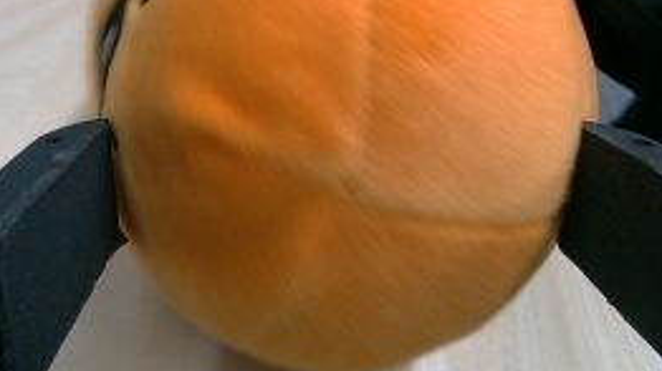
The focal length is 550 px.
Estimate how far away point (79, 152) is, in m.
0.08
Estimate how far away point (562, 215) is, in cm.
9.4
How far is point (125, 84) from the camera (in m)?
0.09
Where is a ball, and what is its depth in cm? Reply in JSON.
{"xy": [347, 99], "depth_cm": 8.6}
